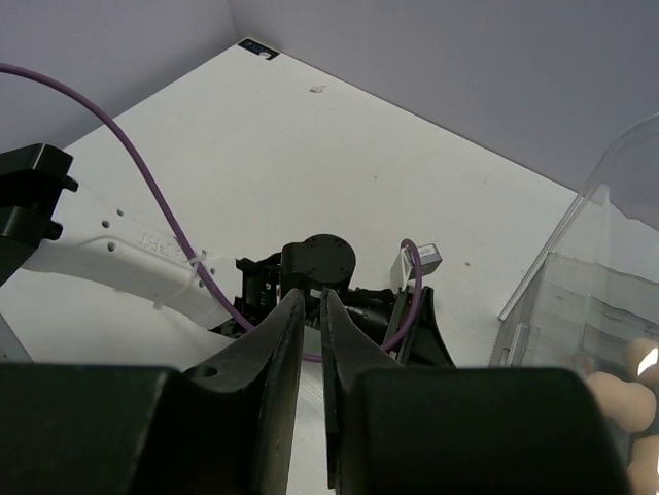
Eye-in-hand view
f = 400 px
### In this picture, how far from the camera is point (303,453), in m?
0.44 m

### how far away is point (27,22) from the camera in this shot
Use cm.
65 cm

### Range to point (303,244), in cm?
39 cm

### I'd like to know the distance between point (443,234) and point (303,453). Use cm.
35 cm

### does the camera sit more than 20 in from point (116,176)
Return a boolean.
true

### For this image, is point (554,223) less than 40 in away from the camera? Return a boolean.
true

